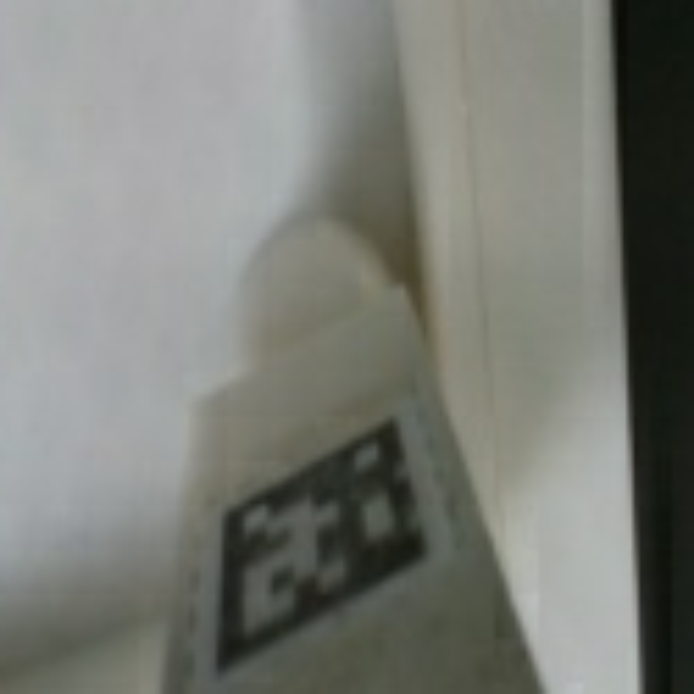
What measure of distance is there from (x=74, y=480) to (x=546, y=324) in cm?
8.1

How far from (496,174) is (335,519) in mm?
46

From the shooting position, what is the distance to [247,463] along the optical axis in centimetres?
10.4

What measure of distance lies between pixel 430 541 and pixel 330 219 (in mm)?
70

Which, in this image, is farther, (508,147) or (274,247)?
(274,247)

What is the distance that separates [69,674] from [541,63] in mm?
97

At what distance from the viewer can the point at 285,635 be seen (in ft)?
0.260

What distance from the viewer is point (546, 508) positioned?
5.22 inches

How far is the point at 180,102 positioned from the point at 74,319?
2.7cm

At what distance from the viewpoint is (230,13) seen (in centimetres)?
14.0

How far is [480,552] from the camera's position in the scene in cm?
7.8

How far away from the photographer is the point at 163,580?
0.157 m

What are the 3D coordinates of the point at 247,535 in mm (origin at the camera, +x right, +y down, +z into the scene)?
(-11, 11, 93)

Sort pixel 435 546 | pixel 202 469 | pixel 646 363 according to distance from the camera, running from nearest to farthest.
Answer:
pixel 435 546, pixel 202 469, pixel 646 363

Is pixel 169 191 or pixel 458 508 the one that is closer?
pixel 458 508

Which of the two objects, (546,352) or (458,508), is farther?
(546,352)

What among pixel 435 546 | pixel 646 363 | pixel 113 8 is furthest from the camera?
pixel 646 363

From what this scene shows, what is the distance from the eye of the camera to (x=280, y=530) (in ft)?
0.299

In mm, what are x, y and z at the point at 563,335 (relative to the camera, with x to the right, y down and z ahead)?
(32, -1, 128)

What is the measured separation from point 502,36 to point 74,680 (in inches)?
3.67

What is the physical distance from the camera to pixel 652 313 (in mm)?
157

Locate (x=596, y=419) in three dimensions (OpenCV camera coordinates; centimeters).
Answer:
(3.7, 0.6, 13.0)

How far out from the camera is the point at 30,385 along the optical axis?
14.9 cm
